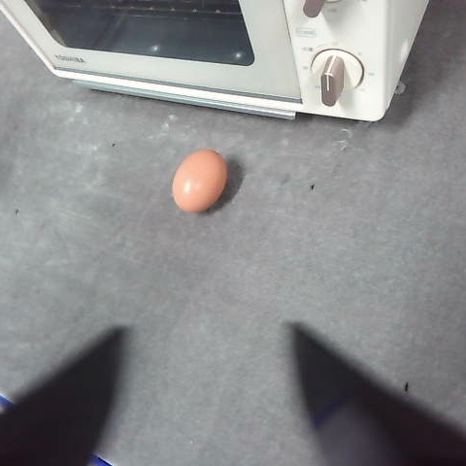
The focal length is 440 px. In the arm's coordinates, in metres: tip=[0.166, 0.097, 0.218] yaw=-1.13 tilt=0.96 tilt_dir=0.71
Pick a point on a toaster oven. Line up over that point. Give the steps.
Toaster oven: at (282, 58)
Spot straight below the gripper: (314, 429)
Offset right in the image ≈ 0.018 m, after correcting for the viewing angle (in raw pixels, the point is left of the landing spot)
Offset up in the image ≈ 0.242 m
Image right, in the arm's axes = (cos(yaw), sin(yaw)) = (cos(-1.13), sin(-1.13)) = (0.427, -0.904)
Image up, in the arm's axes = (-sin(yaw), cos(yaw)) = (0.904, 0.427)
Move = offset right × image right + offset up × image up = 0.018 × (0.427, -0.904) + 0.242 × (0.904, 0.427) = (0.226, 0.087) m
Target = tip + move = (0.166, 0.097) + (0.226, 0.087) = (0.392, 0.184) m
Distance to move = √(0.226² + 0.087²) = 0.242 m
Lined up before moving (within 0.02 m)? 0.242 ≥ 0.02, so no
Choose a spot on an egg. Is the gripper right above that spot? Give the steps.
Egg: at (200, 179)
Spot straight below the gripper: (314, 429)
Offset right in the image ≈ -0.064 m
Offset up in the image ≈ 0.186 m
Image right, in the arm's axes = (cos(yaw), sin(yaw)) = (cos(-1.13), sin(-1.13)) = (0.427, -0.904)
Image up, in the arm's axes = (-sin(yaw), cos(yaw)) = (0.904, 0.427)
Move = offset right × image right + offset up × image up = -0.064 × (0.427, -0.904) + 0.186 × (0.904, 0.427) = (0.141, 0.137) m
Target = tip + move = (0.166, 0.097) + (0.141, 0.137) = (0.307, 0.234) m
Distance to move = √(0.141² + 0.137²) = 0.197 m
Lined up (within 0.02 m)? 0.197 ≥ 0.02, so no
